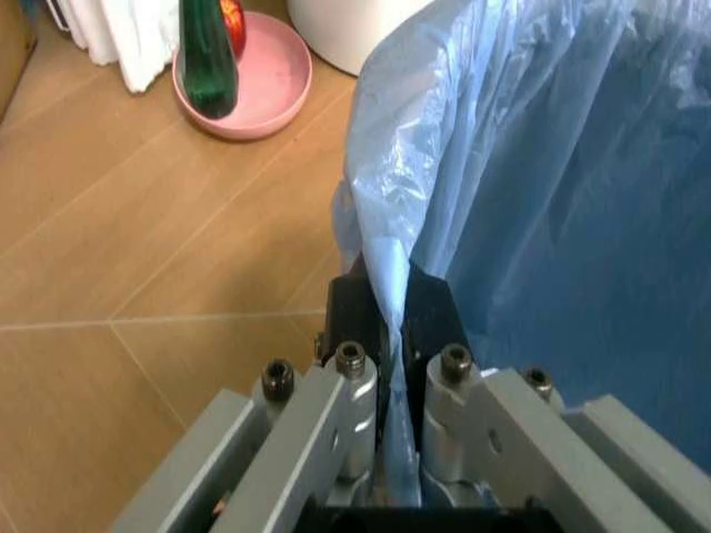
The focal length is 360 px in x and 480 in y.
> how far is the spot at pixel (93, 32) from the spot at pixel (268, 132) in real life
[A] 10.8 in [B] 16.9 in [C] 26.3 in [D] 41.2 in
A
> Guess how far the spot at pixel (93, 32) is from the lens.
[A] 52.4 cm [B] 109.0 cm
A
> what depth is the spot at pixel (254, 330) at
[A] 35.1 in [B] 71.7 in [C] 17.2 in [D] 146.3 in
C
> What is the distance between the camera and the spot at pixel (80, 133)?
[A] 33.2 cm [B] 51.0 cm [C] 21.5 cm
B
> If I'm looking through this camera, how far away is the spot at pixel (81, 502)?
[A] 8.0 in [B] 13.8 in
B
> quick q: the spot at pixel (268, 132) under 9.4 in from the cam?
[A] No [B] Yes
A
